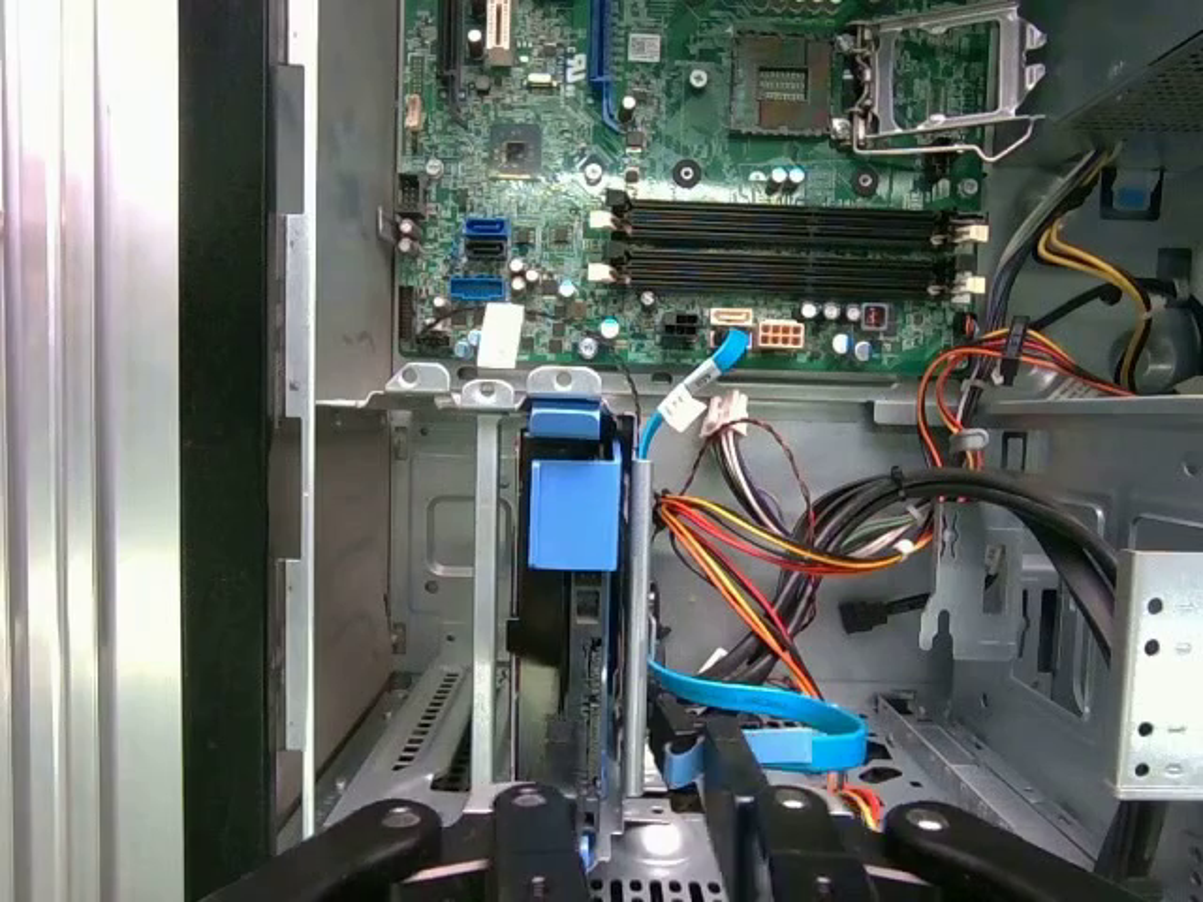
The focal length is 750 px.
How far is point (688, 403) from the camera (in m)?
0.263
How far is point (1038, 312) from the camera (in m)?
0.323
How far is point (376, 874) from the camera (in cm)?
9.3
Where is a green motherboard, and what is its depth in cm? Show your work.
Position in the image: (615, 160)
Edges: (399, 186), (984, 186)
Size in the image = 984 - 399 = 585 px
Actual size: about 24.2 cm
Depth = focal length * actual size / size in the image = 750 * 24.2 / 585 = 31.0 cm
